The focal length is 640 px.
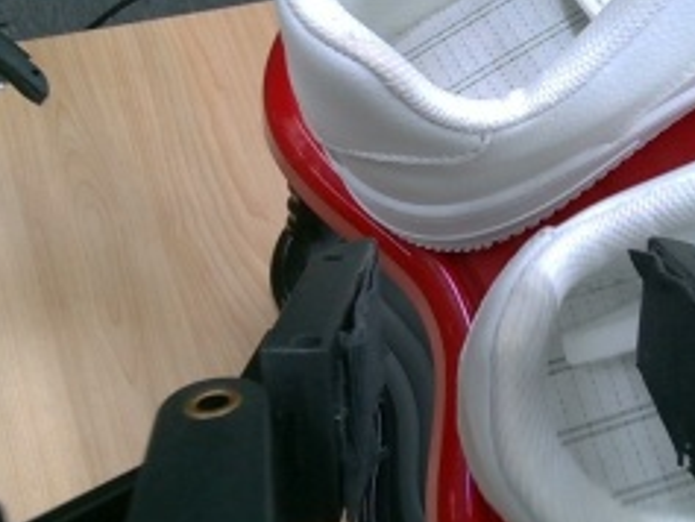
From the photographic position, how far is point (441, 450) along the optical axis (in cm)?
20.2

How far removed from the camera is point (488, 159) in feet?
0.482

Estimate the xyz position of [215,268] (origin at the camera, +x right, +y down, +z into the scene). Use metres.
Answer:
(-0.103, 0.005, 0.541)

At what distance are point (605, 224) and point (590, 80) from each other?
0.036 meters

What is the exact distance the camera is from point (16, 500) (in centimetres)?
47.4

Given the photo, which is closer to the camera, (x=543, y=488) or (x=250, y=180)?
(x=543, y=488)

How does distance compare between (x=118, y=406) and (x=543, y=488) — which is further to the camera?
(x=118, y=406)

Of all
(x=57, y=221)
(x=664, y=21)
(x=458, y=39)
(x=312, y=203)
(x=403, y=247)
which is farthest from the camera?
(x=57, y=221)

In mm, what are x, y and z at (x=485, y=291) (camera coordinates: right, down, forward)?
(46, 10, 209)

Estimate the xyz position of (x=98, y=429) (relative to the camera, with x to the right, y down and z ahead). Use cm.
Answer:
(-17.4, 12.0, 49.3)

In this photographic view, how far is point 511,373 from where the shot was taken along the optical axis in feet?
0.442

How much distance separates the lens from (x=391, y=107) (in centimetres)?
13.7

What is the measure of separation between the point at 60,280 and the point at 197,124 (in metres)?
0.169

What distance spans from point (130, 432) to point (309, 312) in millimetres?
452

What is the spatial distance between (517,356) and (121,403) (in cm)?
42.4

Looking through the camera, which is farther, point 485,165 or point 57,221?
point 57,221

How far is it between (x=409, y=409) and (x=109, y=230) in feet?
0.956

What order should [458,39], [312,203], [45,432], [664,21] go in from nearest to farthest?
[664,21] < [458,39] < [312,203] < [45,432]

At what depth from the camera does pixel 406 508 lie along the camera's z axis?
1.273 feet

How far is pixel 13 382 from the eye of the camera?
50.0 cm

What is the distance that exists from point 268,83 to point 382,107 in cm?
11.2

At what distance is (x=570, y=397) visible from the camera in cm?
15.3

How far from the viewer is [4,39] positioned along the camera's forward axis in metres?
0.346
